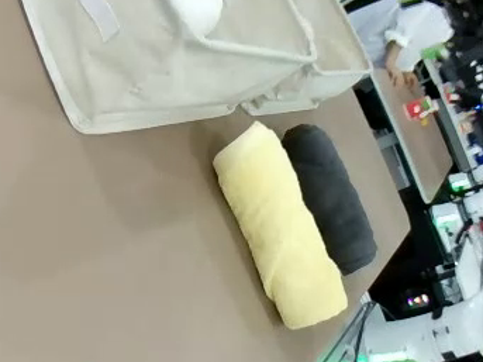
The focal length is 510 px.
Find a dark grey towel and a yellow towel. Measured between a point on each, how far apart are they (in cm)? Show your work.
Dark grey towel: at (330, 193), depth: about 66.1 cm
Yellow towel: at (258, 179), depth: about 52.8 cm
Difference across the image: about 10.0 cm
Depth difference = 66.1 - 52.8 = 13.3 cm
Distance = sqrt(difference across the image^2 + depth difference^2) = sqrt(10.0^2 + 13.3^2) = 16.6 cm
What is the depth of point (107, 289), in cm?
38.7
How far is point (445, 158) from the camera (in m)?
2.553
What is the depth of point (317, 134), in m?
0.675
